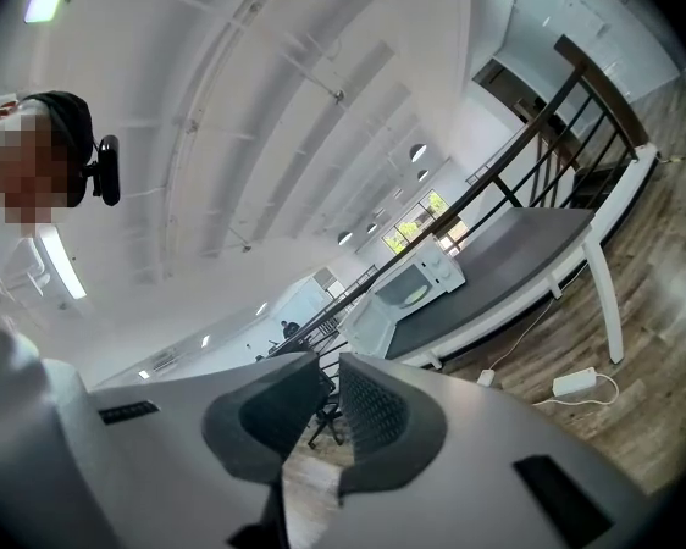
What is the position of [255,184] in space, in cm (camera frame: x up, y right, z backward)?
(184.1, -176.7, -329.8)

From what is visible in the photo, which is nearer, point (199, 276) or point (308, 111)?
point (308, 111)

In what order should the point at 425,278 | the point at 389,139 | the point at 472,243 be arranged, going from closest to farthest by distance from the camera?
1. the point at 425,278
2. the point at 472,243
3. the point at 389,139

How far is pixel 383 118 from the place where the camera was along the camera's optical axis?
12.922 ft

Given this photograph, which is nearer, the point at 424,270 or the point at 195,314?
the point at 424,270

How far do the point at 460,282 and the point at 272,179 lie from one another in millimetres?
4039

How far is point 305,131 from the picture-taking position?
3031mm

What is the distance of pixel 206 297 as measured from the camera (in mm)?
3703

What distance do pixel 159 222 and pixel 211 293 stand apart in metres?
2.264

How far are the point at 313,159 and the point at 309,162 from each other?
119 millimetres

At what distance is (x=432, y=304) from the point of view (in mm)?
920

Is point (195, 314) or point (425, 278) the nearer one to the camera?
point (425, 278)

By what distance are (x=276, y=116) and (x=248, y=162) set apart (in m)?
0.929

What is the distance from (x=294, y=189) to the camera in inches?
168.01

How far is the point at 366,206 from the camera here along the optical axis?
6.714m

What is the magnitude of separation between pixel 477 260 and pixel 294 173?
166.43 inches

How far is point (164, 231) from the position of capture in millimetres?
2163

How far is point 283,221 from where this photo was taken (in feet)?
17.025

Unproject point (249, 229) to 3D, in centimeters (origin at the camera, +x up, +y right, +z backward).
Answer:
(116.2, -243.1, -439.2)

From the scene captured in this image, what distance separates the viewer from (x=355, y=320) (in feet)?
2.733

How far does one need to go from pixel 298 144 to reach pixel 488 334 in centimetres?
424.1

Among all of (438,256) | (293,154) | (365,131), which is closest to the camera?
(438,256)

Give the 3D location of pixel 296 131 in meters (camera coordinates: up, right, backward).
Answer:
(2.708, -0.842, -2.868)
